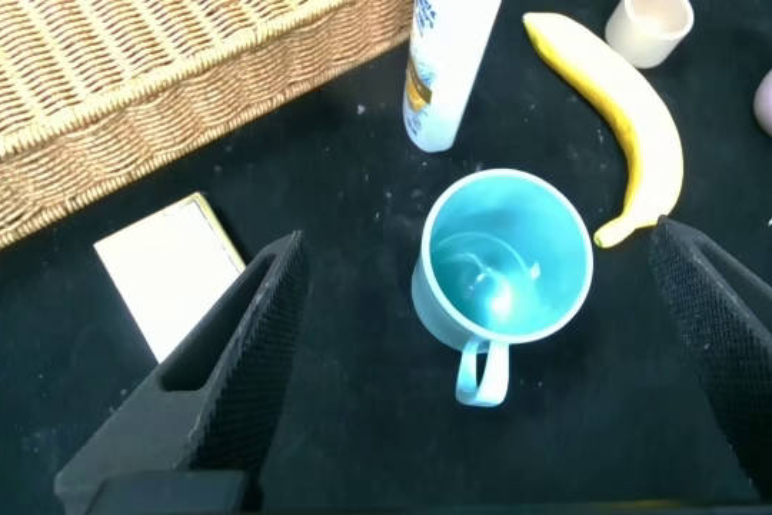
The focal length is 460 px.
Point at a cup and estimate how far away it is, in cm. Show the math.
Pixel: (649, 23)
Edges: (605, 34), (685, 34)
Size in pixels = 685 - 605 = 80 px
True size ≈ 5.6 cm
Depth = focal length × true size / size in pixels = 460 × 5.6 / 80 = 32.2 cm
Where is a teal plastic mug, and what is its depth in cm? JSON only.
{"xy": [501, 285], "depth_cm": 28.5}
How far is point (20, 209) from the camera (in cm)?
24.5
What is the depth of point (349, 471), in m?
0.250
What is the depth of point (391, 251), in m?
0.292
